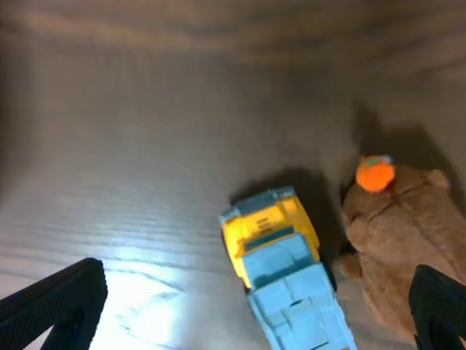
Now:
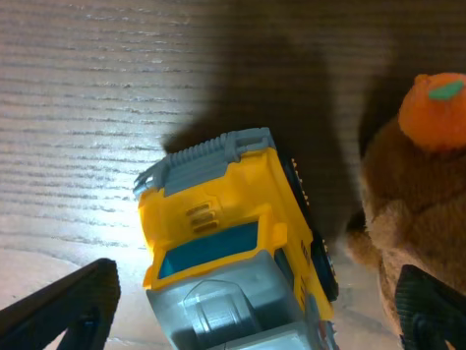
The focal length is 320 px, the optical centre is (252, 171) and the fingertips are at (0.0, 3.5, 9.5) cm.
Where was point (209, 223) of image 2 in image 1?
[268, 228]
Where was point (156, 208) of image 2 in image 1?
[239, 223]
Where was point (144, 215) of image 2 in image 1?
[230, 229]
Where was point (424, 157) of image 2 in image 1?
[369, 195]
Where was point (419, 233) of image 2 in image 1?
[371, 230]
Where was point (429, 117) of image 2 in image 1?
[368, 175]
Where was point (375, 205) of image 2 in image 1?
[350, 222]
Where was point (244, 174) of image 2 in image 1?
[284, 205]
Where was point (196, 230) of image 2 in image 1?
[261, 232]
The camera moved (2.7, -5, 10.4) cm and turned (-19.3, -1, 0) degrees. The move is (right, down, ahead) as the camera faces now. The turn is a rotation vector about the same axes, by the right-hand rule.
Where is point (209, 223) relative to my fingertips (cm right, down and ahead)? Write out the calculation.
Same point in image 1: (268, 228)
Lens distortion: small
Corrected for the turn = (268, 228) rotated by (19.3, 1, 0) degrees = (274, 119)
Parallax in y = 119 − 223 = -104 px
Pixels from centre = 119 − 171 = -52 px
Depth = (focal length × move down − pixels from centre × move ahead) ÷ parallax = (320 × (-5) − (-52) × 10.4) ÷ (-104) = (-1600 − (-540.8)) ÷ (-104) = -1059.2 ÷ (-104) = 10.2 cm
Right of the camera = (x − centre x) × depth ÷ focal length = (209 − 252) × 10.2 ÷ 320 = -1.4 cm
Down from the camera = (y − centre y) × depth ÷ focal length = (223 − 171) × 10.2 ÷ 320 = 1.7 cm
Offset = (right, down, depth) − fingertips = (-1.4, 1.7, 10.2) − (0.0, 3.5, 9.5) = (-1.4, -1.8, 0.7) cm
Is that point where the fingertips would close? maybe
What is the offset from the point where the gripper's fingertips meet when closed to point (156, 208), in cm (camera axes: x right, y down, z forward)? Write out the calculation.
Same point in image 1: (239, 223)
Lens distortion: small
Corrected for the turn = (239, 223) rotated by (19.3, 1, 0) degrees = (245, 114)
Parallax in y = 114 − 208 = -94 px
Pixels from centre = 114 − 171 = -57 px
Depth = (focal length × move down − pixels from centre × move ahead) ÷ parallax = (320 × (-5) − (-57) × 10.4) ÷ (-94) = (-1600 − (-592.8)) ÷ (-94) = -1007.2 ÷ (-94) = 10.7 cm
Right of the camera = (x − centre x) × depth ÷ focal length = (156 − 252) × 10.7 ÷ 320 = -3.2 cm
Down from the camera = (y − centre y) × depth ÷ focal length = (208 − 171) × 10.7 ÷ 320 = 1.2 cm
Offset = (right, down, depth) − fingertips = (-3.2, 1.2, 10.7) − (0.0, 3.5, 9.5) = (-3.2, -2.3, 1.2) cm
Is that point where the fingertips would close? no
